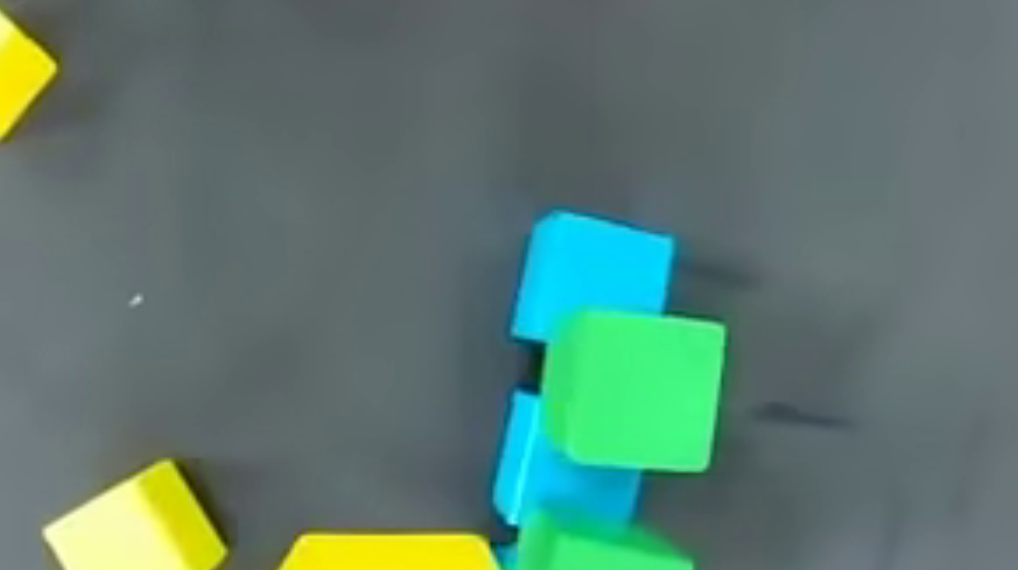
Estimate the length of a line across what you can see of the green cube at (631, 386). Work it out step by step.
Actual span ≈ 2.8 cm
Endpoints: (623, 467), (638, 317)
Span in pixels = √((638 - 623)² + (467 - 317)²) = 151 px
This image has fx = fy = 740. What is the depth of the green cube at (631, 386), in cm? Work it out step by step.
Depth = focal length · actual span / span in pixels = 740 · 2.8 / 151 = 13.7 cm
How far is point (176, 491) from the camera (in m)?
0.177
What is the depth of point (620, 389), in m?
0.134
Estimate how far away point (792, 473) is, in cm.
19.0
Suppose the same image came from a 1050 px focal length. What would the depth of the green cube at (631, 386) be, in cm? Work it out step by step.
Depth = focal length · actual span / span in pixels = 1050 · 2.8 / 151 = 19.5 cm
